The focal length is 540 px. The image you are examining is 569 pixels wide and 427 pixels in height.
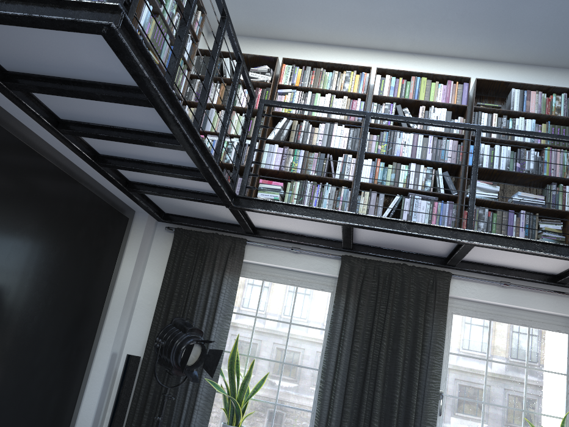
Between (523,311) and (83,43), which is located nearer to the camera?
(83,43)

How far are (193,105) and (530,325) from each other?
3.61 metres

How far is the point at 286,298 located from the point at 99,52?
3.09m

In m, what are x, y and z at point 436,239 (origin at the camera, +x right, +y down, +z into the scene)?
(1.09, 0.19, 3.88)

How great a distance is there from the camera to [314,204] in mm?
4734

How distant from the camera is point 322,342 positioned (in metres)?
4.78

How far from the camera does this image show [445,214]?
15.0 feet

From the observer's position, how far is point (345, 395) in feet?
14.4

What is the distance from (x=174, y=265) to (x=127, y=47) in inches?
118

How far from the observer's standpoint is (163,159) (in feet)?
11.7

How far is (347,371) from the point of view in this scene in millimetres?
4477

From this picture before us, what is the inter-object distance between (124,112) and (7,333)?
160 cm

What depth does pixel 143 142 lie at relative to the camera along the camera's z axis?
313 centimetres

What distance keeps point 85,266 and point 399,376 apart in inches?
103

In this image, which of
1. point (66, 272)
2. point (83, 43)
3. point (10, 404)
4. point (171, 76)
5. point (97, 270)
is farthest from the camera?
point (97, 270)

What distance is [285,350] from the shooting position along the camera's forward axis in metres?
4.78

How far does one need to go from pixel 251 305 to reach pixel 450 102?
258cm

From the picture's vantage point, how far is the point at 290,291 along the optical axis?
494cm

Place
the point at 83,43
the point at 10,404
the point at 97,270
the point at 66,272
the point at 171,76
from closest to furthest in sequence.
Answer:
the point at 83,43 → the point at 171,76 → the point at 10,404 → the point at 66,272 → the point at 97,270

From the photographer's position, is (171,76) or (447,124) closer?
(171,76)

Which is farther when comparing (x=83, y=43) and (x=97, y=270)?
(x=97, y=270)

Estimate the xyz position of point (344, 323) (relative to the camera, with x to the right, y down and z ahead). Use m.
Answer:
(0.50, 0.92, 4.56)

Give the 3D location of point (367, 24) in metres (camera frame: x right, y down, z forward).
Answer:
(0.78, -1.78, 5.03)
